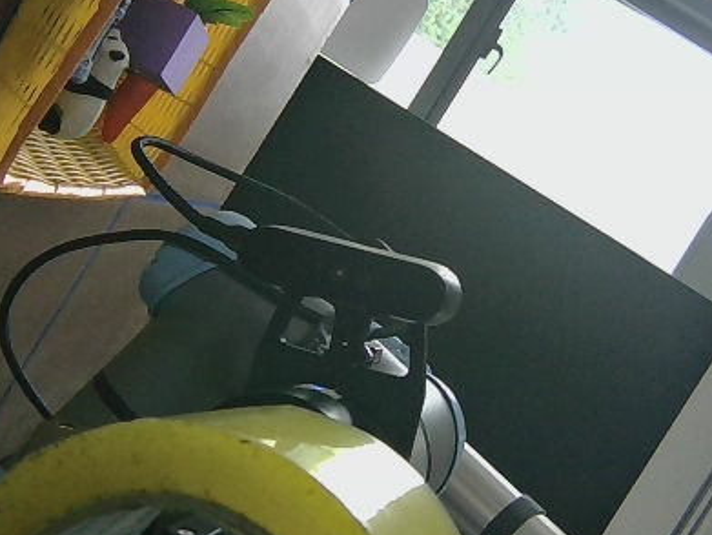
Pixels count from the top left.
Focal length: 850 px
> Could you estimate how far the point at (299, 11) is from the camera?
1.159 meters
> Compare the point at (294, 6) with the point at (64, 272): which one is closer to the camera?
the point at (64, 272)
> Is the point at (213, 306) more than 0.21 meters from where the picture was taken? Return a boolean.
true
> what is distance of the point at (57, 84) to the camera
0.562 meters
